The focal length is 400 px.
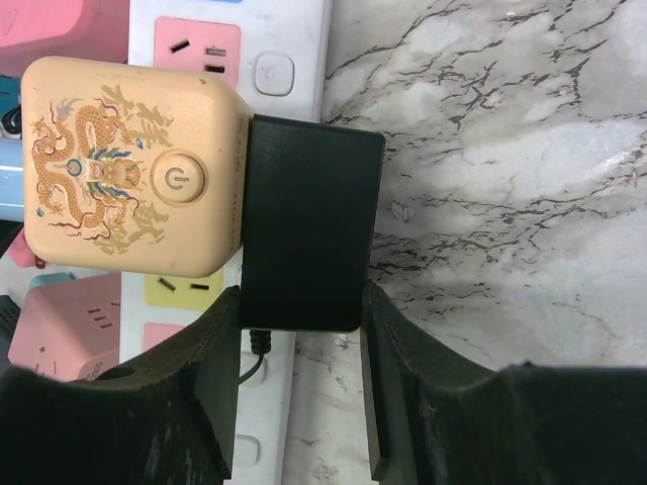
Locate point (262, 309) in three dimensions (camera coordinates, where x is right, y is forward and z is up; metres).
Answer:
(-0.022, 0.139, -0.023)

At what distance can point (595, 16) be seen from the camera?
0.435ft

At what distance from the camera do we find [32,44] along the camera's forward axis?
20.8 centimetres

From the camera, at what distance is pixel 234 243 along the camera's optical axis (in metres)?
0.122

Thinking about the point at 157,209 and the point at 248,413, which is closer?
the point at 157,209

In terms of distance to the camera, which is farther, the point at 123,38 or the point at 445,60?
the point at 123,38

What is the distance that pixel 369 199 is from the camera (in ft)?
0.440

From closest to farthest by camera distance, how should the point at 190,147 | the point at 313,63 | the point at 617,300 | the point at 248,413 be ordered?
the point at 190,147, the point at 617,300, the point at 313,63, the point at 248,413

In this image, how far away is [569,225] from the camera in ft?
0.466

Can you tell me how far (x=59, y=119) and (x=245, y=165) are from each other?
2.01 inches

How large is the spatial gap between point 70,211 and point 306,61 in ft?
0.338

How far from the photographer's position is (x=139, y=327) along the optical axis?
173mm

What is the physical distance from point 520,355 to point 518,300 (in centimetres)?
2.2

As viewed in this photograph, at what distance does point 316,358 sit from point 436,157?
0.112m

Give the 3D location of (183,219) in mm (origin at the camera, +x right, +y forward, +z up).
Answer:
(-40, 110, 7)

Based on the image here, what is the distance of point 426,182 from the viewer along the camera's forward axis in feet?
0.542

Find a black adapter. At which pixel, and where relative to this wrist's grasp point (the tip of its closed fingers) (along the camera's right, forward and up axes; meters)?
(308, 202), offset (0.000, -0.019, 0.033)

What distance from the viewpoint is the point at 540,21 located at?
0.140 m
